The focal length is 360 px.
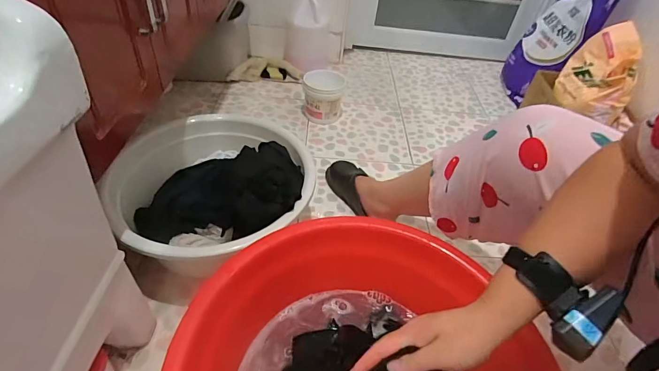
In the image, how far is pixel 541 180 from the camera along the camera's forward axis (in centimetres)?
46.2

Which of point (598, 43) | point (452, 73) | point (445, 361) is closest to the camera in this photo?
point (445, 361)

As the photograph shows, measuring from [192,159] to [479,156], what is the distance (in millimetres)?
630

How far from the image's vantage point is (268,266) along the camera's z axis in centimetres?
58.2

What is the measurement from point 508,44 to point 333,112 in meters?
0.877

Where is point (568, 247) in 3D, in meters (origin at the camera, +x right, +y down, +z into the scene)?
(0.236, 0.061, 0.356)

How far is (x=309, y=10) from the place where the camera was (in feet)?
3.835

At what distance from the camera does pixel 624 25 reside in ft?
3.132

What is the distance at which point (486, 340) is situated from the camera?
1.082ft

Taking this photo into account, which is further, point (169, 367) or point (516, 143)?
point (516, 143)

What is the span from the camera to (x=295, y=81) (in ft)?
4.192

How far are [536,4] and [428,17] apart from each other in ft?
1.317

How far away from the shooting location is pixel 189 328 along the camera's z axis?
18.64 inches

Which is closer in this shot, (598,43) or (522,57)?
(598,43)

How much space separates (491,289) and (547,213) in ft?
0.330

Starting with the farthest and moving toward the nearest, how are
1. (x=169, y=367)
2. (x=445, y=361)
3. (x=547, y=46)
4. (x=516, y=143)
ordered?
(x=547, y=46)
(x=516, y=143)
(x=169, y=367)
(x=445, y=361)

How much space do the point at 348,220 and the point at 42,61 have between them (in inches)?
17.55

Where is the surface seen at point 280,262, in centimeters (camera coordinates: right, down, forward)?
(-8.1, 12.7, 59.4)

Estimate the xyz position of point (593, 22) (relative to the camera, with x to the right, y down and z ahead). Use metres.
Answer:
(0.802, -0.496, 1.095)

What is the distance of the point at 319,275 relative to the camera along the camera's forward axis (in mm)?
637

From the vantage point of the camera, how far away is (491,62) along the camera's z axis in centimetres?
148.3

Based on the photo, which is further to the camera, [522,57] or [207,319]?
[522,57]

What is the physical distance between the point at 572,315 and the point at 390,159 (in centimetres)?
72.7
